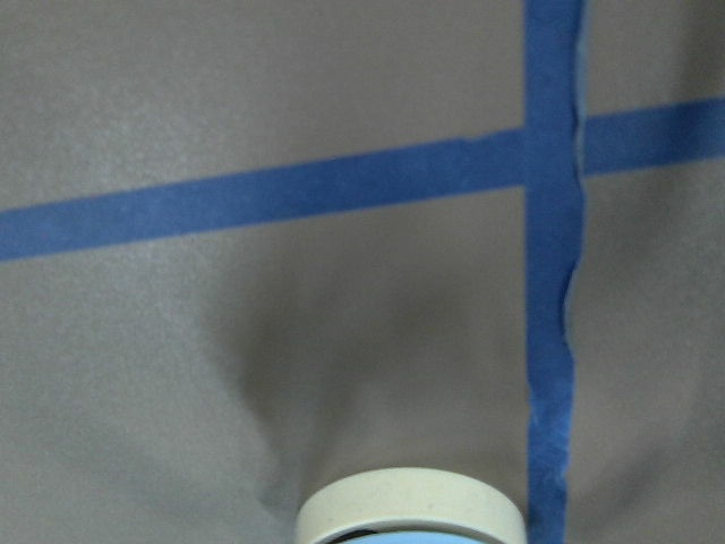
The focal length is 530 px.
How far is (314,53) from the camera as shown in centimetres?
8.6

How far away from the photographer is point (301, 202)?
102 millimetres

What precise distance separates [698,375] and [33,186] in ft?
0.498

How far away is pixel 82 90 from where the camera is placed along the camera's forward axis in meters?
0.091

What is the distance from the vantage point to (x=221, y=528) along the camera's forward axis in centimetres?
17.0

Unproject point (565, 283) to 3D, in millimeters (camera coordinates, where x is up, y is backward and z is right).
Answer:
(-2, -111, 43)

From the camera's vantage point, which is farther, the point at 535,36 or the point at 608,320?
the point at 608,320

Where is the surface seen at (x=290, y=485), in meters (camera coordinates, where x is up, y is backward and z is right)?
(-0.062, -0.155, -0.021)

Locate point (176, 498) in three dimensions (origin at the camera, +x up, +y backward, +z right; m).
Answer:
(-0.068, -0.160, -0.057)

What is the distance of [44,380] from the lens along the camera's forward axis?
0.133 m

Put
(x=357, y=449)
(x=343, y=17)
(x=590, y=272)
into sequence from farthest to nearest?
1. (x=357, y=449)
2. (x=590, y=272)
3. (x=343, y=17)

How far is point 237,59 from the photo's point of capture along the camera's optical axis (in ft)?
0.285

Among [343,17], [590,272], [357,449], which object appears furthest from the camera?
[357,449]

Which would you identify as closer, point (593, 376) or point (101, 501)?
point (593, 376)

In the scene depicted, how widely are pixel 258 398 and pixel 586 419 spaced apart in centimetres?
8.4

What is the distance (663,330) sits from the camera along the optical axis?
0.117 meters

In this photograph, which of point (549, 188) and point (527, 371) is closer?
point (549, 188)

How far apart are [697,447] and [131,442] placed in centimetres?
15.3

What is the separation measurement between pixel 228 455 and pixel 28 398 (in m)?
0.054

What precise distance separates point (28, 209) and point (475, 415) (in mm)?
112

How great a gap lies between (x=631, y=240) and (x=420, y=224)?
0.138 ft

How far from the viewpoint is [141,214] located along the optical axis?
0.344 feet

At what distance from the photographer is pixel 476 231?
0.104m
